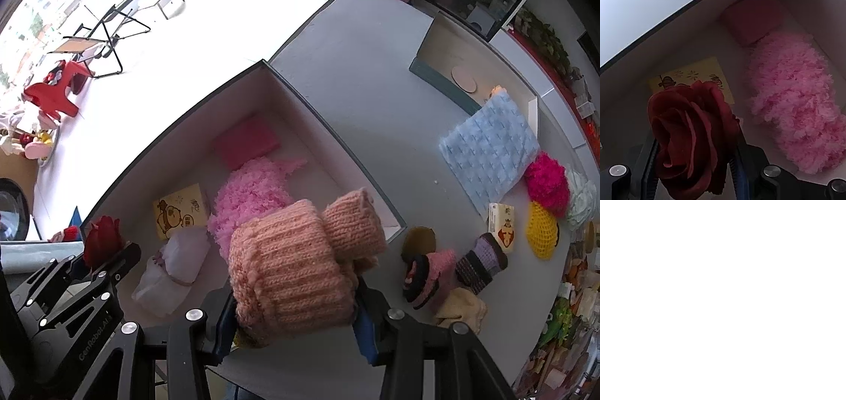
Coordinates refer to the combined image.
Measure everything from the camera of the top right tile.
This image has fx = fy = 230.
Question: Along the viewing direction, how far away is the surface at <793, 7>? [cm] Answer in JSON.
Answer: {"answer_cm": 27.0}

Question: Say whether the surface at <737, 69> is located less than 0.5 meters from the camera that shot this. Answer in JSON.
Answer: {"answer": true}

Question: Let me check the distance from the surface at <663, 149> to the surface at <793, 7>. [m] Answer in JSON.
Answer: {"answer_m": 0.256}

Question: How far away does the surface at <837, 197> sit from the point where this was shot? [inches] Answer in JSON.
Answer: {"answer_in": 2.7}

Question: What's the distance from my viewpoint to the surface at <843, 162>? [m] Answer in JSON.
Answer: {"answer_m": 0.197}

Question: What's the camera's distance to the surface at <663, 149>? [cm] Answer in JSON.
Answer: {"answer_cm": 9.3}

